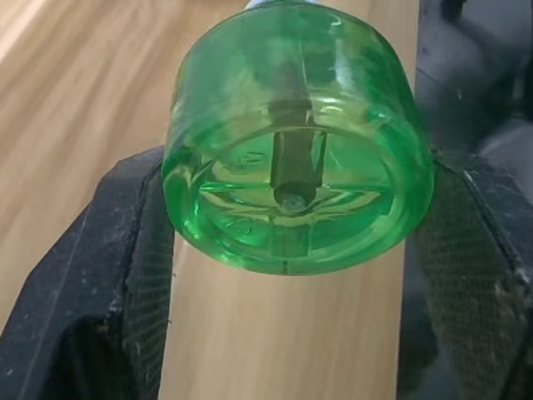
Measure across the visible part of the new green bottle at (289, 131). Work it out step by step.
Real size ≈ 3.7 cm
Endpoints: (168, 131), (422, 131)
Size in the image = 422 − 168 = 254 px
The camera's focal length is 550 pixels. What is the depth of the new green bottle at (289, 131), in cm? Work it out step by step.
Depth = focal length × real size ÷ size in the image = 550 × 3.7 ÷ 254 = 8.0 cm
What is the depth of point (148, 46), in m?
0.326
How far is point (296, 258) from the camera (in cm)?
9.2
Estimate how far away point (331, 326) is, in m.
0.228
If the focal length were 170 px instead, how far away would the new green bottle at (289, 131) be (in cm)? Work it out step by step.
Depth = focal length × real size ÷ size in the image = 170 × 3.7 ÷ 254 = 2.5 cm
